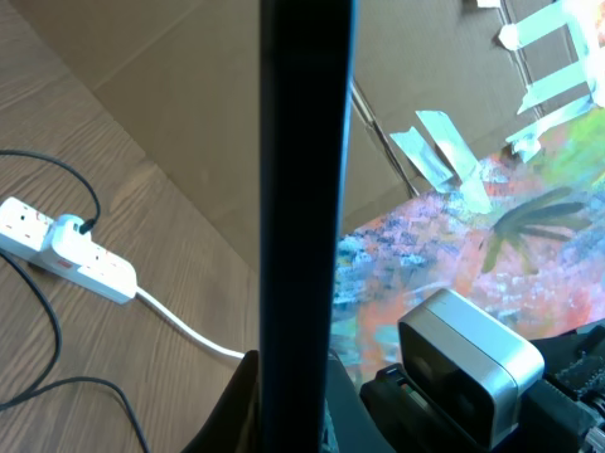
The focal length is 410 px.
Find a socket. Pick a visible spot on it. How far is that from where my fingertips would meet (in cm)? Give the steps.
Where the fingertips would meet: pixel (271, 372), depth ~ 9.5 cm
Socket: pixel (38, 238), depth ~ 48.6 cm
Ahead = object depth - fingertip depth = 48.6 - 9.5 = 39.1 cm
Right of the fingertips ~ -28.3 cm
Down from the fingertips ~ -2.0 cm
Straight-line distance = sqrt(ahead**2 + right**2 + down**2) = sqrt(39.1**2 + (-28.3)**2 + (-2.0)**2) = 48.3 cm
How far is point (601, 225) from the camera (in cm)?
105.4
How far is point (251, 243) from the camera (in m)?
1.030
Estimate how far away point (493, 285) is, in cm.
116.5
